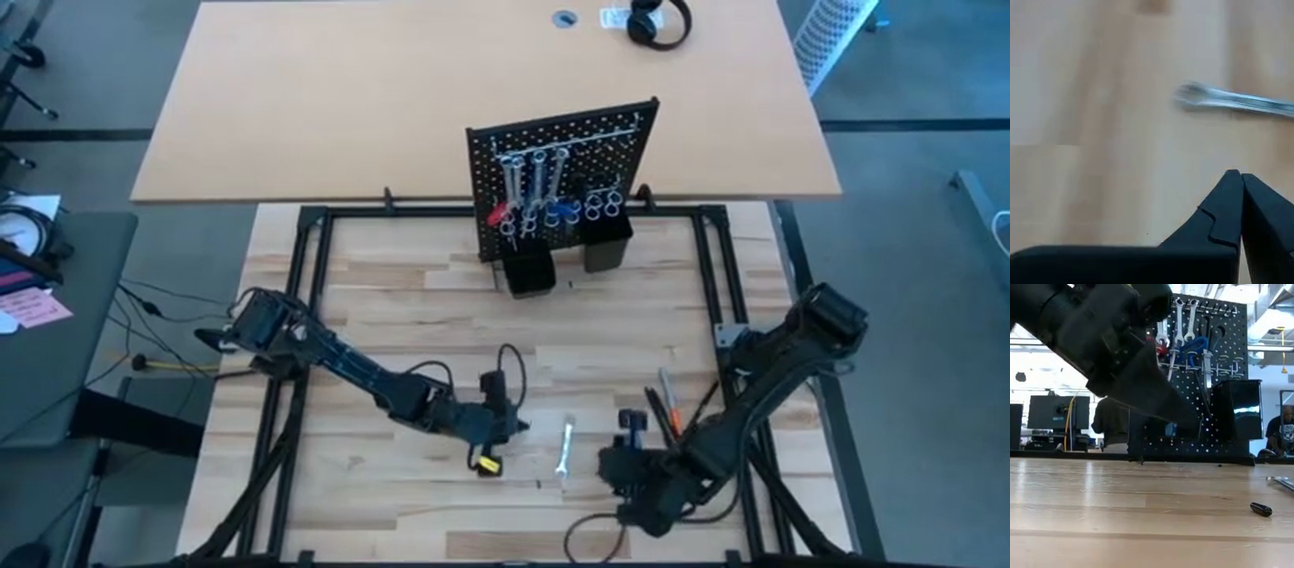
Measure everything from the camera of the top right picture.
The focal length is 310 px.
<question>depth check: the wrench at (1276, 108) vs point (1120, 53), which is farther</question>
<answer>Point (1120, 53)</answer>
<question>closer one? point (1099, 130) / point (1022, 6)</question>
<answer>Point (1099, 130)</answer>
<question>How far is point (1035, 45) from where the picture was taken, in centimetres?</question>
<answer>25.9 cm</answer>
